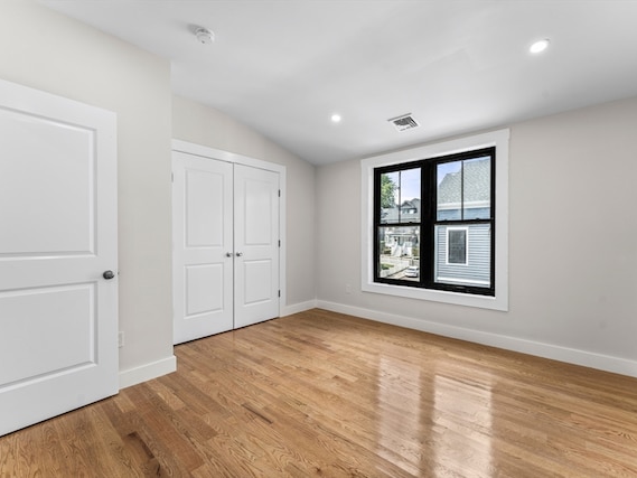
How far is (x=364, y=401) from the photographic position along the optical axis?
215 centimetres

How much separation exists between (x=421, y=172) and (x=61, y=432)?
13.3ft

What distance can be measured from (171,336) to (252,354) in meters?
0.76

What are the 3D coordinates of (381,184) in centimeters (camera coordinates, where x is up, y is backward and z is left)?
(78, -438, -89)

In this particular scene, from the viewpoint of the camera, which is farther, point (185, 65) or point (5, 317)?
point (185, 65)

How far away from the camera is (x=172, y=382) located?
8.01 feet

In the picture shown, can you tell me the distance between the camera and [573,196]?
2786 millimetres

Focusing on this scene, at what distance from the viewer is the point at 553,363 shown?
279 cm

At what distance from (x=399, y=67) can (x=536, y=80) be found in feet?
3.62

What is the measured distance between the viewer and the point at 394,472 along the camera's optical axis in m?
1.50

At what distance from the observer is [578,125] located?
2770 millimetres

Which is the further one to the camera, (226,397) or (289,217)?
(289,217)

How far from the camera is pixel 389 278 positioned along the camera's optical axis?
168 inches

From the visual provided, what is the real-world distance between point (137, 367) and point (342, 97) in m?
3.02

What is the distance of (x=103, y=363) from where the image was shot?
2.18m

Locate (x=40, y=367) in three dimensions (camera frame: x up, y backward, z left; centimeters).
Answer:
(-81, -192, 174)

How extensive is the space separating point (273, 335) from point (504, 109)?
3.34 metres

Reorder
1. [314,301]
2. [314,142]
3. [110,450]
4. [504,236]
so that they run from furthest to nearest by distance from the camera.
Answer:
[314,301], [314,142], [504,236], [110,450]

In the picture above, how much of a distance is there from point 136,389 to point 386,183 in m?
3.63

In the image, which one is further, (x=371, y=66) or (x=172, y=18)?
(x=371, y=66)

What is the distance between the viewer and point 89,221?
2.12 metres

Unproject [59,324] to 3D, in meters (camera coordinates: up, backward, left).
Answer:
(-0.55, -2.00, 1.69)

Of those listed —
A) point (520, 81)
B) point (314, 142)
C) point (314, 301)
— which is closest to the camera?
point (520, 81)
